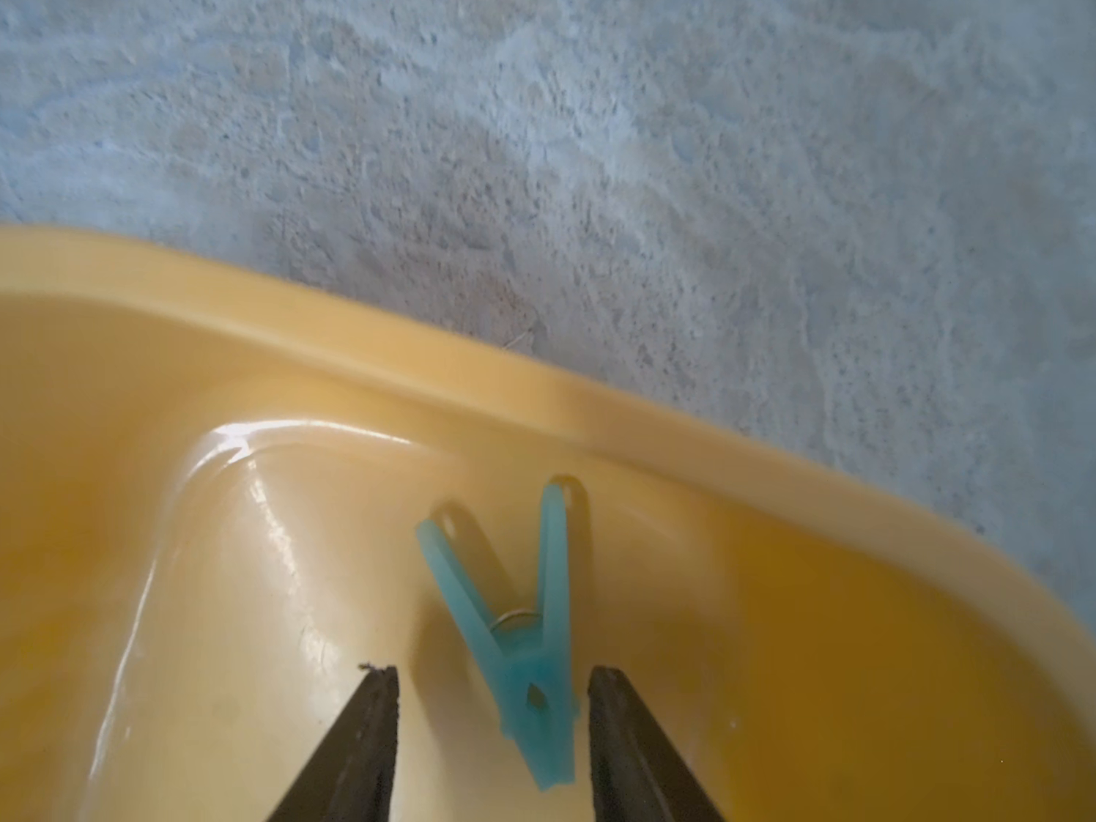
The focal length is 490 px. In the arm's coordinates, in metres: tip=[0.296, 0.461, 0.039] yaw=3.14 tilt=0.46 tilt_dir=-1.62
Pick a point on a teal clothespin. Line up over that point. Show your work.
Teal clothespin: at (521, 655)
Going straight down, the gripper lands at: (494, 673)
Gap right in the image ≈ 0.005 m
Gap up in the image ≈ 0.004 m
Image right, in the arm's axes = (cos(yaw), sin(yaw)) = (cos(3.14), sin(3.14)) = (-1.000, 0.002)
Image up, in the arm's axes = (-sin(yaw), cos(yaw)) = (-0.002, -1.000)
Move = gap right × image right + gap up × image up = 0.005 × (-1.000, 0.002) + 0.004 × (-0.002, -1.000) = (-0.005, -0.004) m
New position = tip + move = (0.296, 0.461) + (-0.005, -0.004) = (0.291, 0.457) m
Length of the move = √((-0.005)² + (-0.004)²) = 0.006 m
Already lined up (within 0.02 m)? 0.006 < 0.02, so yes
